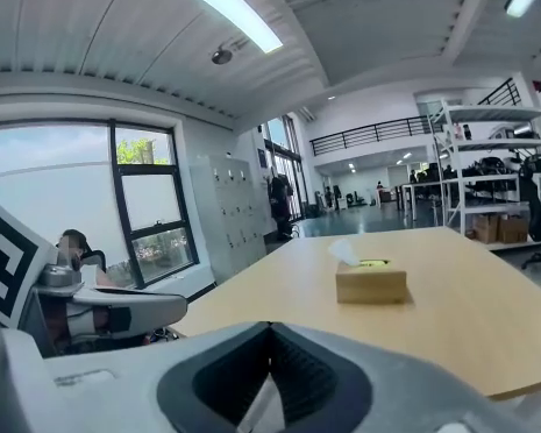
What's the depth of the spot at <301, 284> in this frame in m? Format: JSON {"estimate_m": 0.53}
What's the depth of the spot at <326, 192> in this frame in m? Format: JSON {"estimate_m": 4.99}
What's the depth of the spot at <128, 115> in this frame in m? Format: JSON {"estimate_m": 1.74}
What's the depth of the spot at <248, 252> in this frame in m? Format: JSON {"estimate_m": 2.50}
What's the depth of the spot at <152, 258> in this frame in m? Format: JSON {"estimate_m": 2.05}
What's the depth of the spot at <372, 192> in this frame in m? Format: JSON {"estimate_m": 4.55}
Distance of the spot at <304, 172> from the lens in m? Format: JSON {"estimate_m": 4.92}
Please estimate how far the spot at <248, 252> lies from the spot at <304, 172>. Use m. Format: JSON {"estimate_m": 3.25}
